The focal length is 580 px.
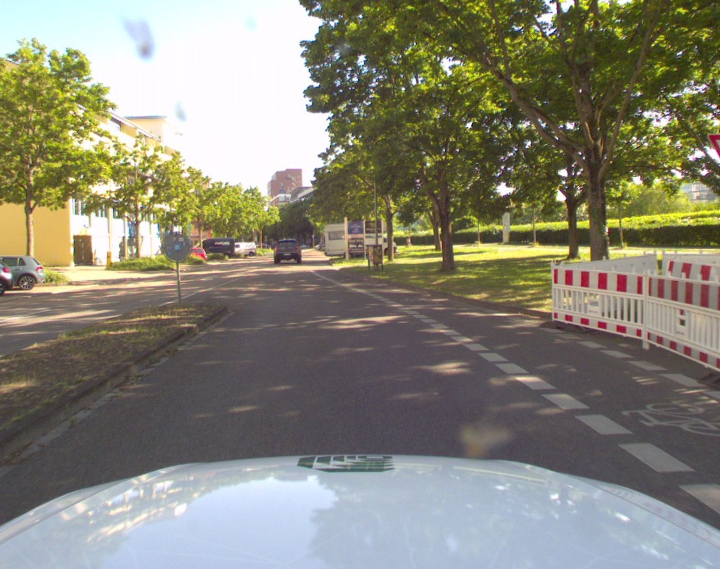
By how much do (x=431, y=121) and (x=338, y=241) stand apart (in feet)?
76.7

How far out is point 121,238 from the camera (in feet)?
183

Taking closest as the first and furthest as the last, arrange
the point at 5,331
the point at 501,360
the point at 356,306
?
the point at 501,360 < the point at 5,331 < the point at 356,306

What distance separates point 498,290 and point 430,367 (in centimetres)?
972

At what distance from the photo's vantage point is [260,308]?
1357 cm

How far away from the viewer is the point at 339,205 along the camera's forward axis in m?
46.4

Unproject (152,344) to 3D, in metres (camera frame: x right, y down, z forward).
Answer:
(-2.93, 0.82, 8.13)

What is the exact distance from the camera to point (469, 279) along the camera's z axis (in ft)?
66.8

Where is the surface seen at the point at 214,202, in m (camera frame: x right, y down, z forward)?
(-16.33, -9.09, 63.53)

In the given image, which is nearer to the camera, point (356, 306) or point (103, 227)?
point (356, 306)

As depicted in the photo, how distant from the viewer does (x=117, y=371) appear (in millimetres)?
6492

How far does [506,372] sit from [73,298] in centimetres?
1719

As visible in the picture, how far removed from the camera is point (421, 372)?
22.2 feet

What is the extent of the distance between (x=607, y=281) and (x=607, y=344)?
99 centimetres

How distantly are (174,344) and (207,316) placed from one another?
2378 mm

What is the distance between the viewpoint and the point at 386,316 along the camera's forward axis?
1197 cm

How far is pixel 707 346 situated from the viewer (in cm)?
655

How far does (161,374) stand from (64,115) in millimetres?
23172

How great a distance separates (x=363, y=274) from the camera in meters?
25.9

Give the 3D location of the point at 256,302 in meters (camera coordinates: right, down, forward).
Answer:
(-2.72, 0.43, 14.98)

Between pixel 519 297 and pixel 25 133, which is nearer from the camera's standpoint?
pixel 519 297

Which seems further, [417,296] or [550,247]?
[550,247]

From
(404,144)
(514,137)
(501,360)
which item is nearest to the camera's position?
(501,360)
